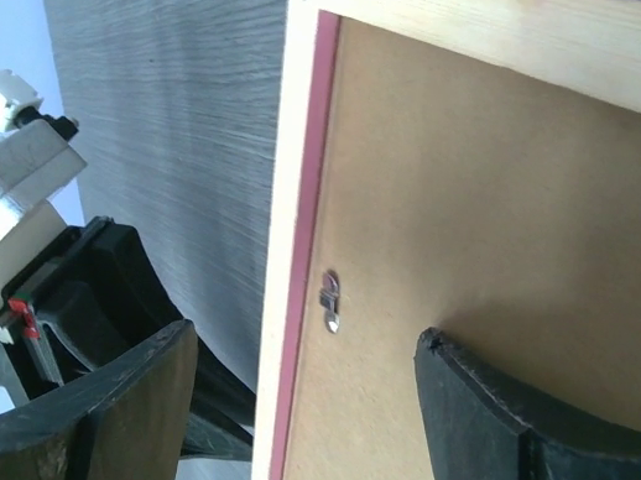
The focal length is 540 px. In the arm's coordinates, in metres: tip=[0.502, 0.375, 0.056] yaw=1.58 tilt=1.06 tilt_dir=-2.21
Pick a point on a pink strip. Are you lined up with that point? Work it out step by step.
Pink strip: pixel (327, 19)
Spot straight below the gripper: (379, 312)
Gap right in the picture ≈ -0.017 m
Gap up in the picture ≈ 0.084 m
Picture right, in the arm's axes = (cos(yaw), sin(yaw)) = (cos(1.58), sin(1.58)) = (-0.009, 1.000)
Picture up, in the arm's axes = (-sin(yaw), cos(yaw)) = (-1.000, -0.009)
Move = gap right × picture right + gap up × picture up = -0.017 × (-0.009, 1.000) + 0.084 × (-1.000, -0.009) = (-0.084, -0.018) m
Goal = tip + move = (0.502, 0.375) + (-0.084, -0.018) = (0.418, 0.357) m
Length of the move = √((-0.084)² + (-0.018)²) = 0.086 m
Lined up (within 0.02 m)? 0.086 ≥ 0.02, so no
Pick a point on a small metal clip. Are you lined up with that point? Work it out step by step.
Small metal clip: pixel (331, 285)
Spot straight below the gripper: (379, 312)
Gap right in the picture ≈ -0.024 m
Gap up in the picture ≈ 0.002 m
Picture right, in the arm's axes = (cos(yaw), sin(yaw)) = (cos(1.58), sin(1.58)) = (-0.009, 1.000)
Picture up, in the arm's axes = (-sin(yaw), cos(yaw)) = (-1.000, -0.009)
Move = gap right × picture right + gap up × picture up = -0.024 × (-0.009, 1.000) + 0.002 × (-1.000, -0.009) = (-0.002, -0.024) m
Goal = tip + move = (0.502, 0.375) + (-0.002, -0.024) = (0.500, 0.351) m
Length of the move = √((-0.002)² + (-0.024)²) = 0.024 m
Lined up (within 0.02 m)? 0.024 ≥ 0.02, so no
